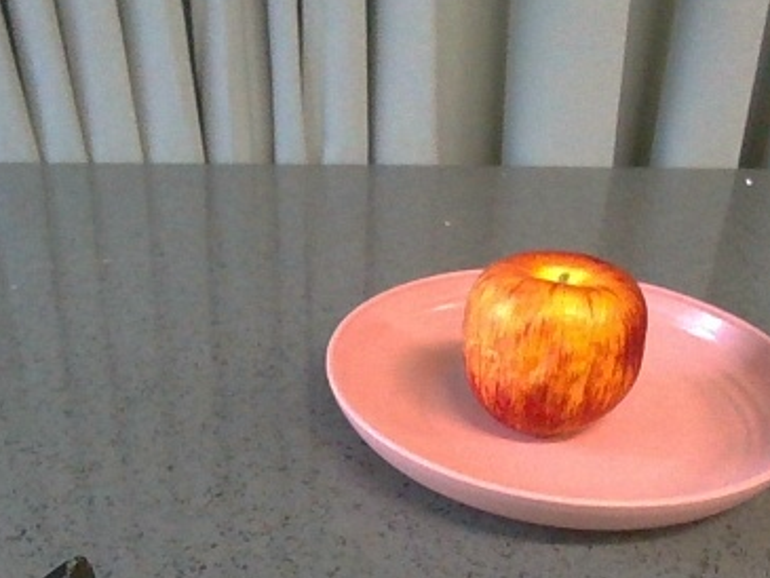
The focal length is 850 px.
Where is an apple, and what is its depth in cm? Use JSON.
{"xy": [553, 344], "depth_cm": 29.5}
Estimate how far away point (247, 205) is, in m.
0.609
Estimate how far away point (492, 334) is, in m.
0.309
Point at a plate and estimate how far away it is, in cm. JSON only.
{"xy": [701, 446], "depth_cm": 32.6}
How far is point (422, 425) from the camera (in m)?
0.339
